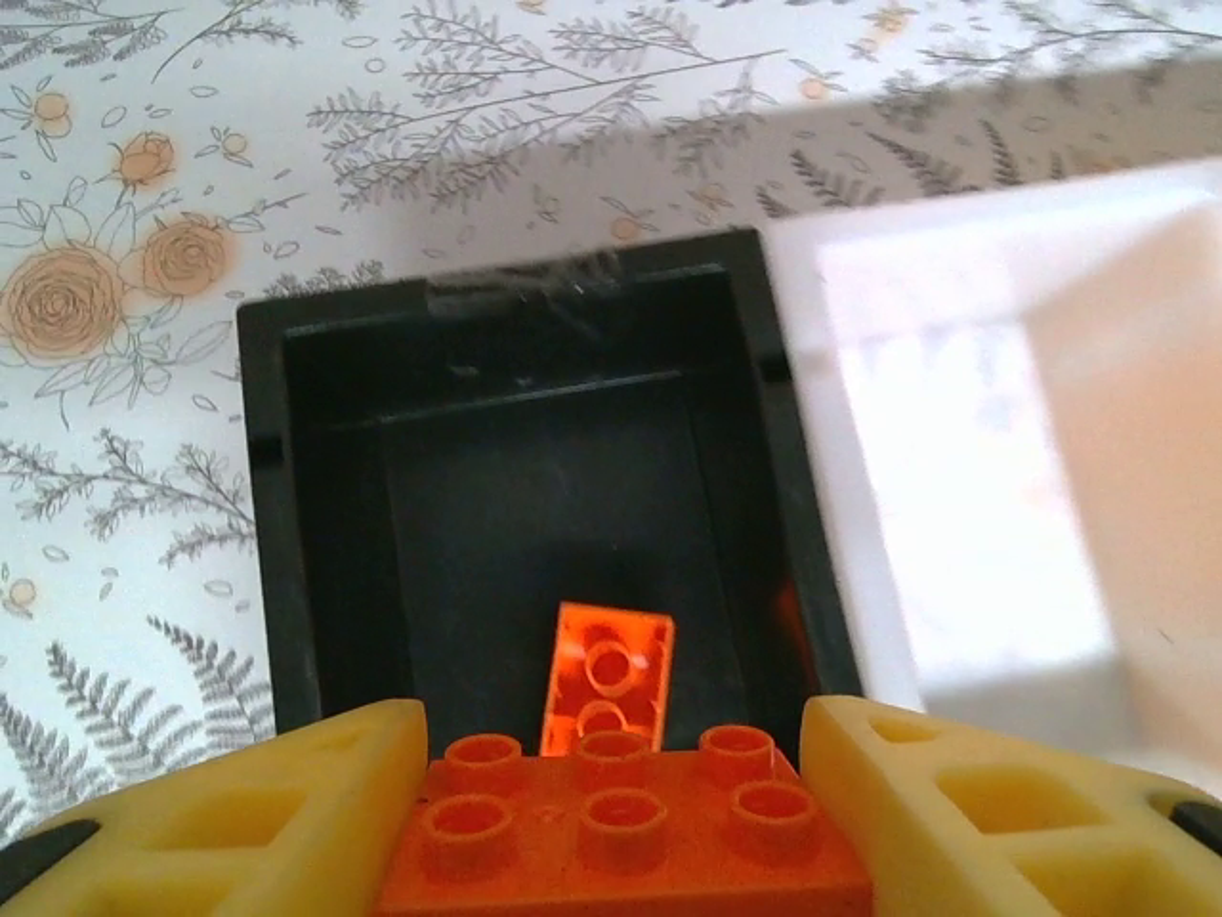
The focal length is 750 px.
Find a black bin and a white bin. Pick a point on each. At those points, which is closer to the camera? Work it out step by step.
Black bin: pixel (314, 497), depth: about 16.8 cm
White bin: pixel (993, 440), depth: about 24.7 cm
Comparison: 16.8 < 24.7
Closer to the camera: black bin
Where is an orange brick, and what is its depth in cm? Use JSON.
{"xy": [619, 831], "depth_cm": 7.1}
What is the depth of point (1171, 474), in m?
0.201
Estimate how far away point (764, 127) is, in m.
0.264
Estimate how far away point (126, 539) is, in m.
0.229
